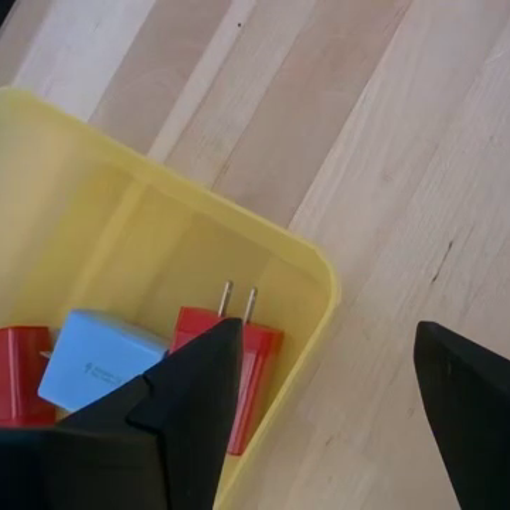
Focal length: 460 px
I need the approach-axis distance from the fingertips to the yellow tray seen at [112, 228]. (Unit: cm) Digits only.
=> 14.9
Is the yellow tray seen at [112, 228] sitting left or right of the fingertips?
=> left
